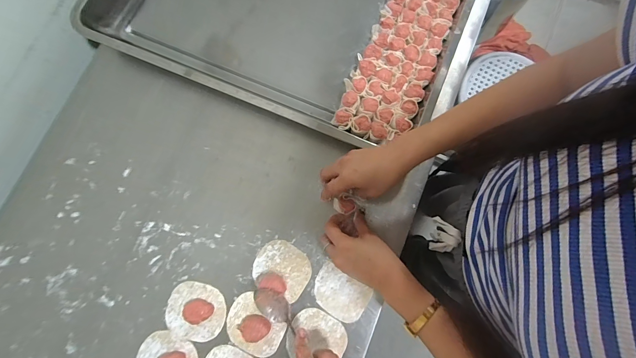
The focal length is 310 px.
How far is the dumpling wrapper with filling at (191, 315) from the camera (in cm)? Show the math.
Opposite edges: (164, 312), (226, 312)
Real size ≈ 9.1 cm
Apparent size = 226 - 164 = 62 px
Depth = focal length · real size / apparent size = 310 · 9.1 / 62 = 45.5 cm
